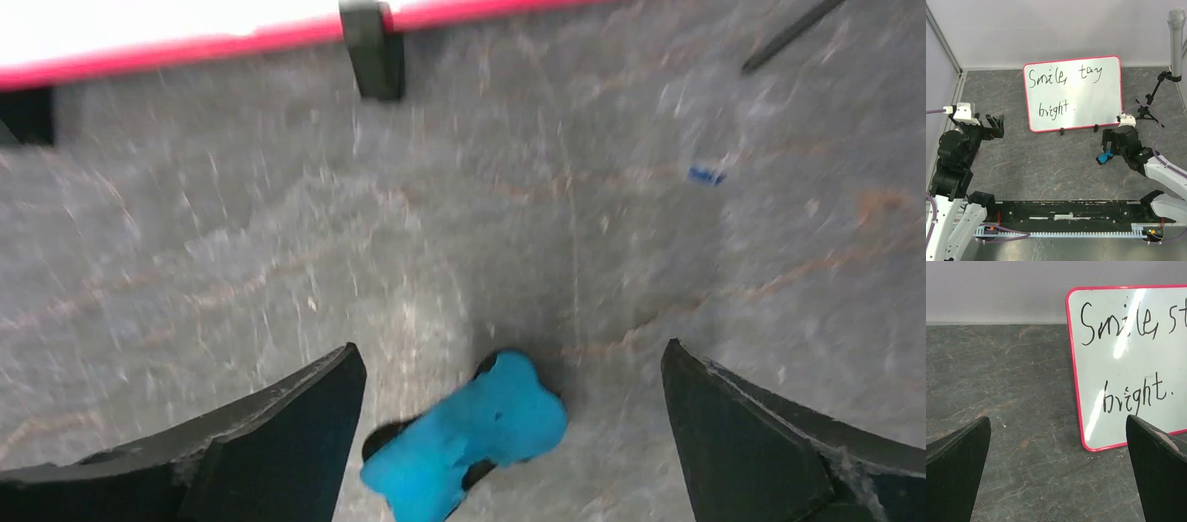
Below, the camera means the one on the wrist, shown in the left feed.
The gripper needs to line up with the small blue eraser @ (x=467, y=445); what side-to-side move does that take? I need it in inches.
0.6 inches to the left.

